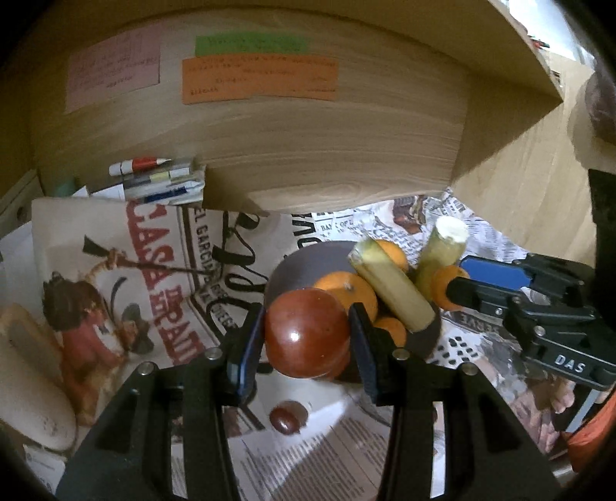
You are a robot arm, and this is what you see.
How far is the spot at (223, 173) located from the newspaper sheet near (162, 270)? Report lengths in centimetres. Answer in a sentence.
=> The actual distance between the spot at (223, 173) and the newspaper sheet near (162, 270) is close to 15.7 cm.
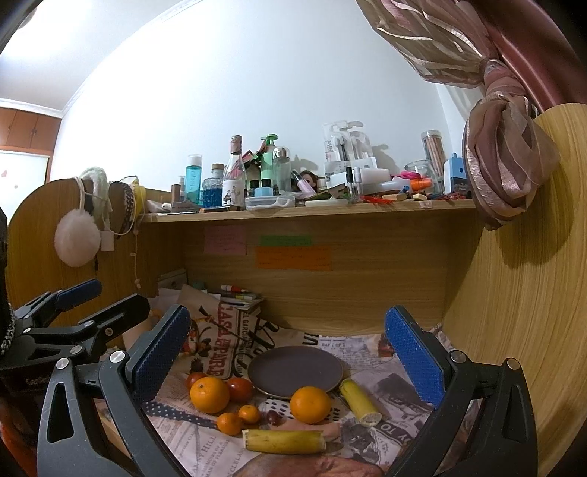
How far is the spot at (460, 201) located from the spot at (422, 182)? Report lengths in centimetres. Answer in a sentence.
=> The actual distance between the spot at (460, 201) and the spot at (422, 182) is close to 8.0 cm.
